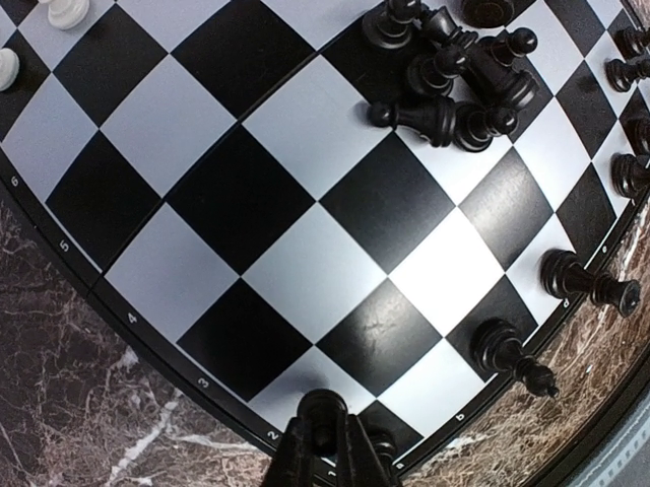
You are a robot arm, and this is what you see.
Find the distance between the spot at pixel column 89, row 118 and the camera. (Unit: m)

About 0.088 metres.

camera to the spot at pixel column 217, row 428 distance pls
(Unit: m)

About 0.127 metres.

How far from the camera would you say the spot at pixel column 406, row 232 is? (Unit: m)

About 0.104 metres.

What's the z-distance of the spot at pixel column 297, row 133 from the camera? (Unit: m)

About 0.096 metres.

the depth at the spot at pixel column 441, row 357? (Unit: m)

About 0.113 metres.

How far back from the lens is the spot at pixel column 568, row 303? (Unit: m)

About 0.117 metres.

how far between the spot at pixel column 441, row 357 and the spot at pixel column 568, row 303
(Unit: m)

About 0.062 metres.

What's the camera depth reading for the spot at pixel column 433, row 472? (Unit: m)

About 0.144 metres.

